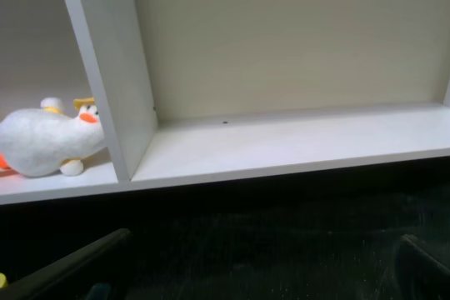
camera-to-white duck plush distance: 0.28m
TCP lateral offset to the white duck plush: 0.23m left
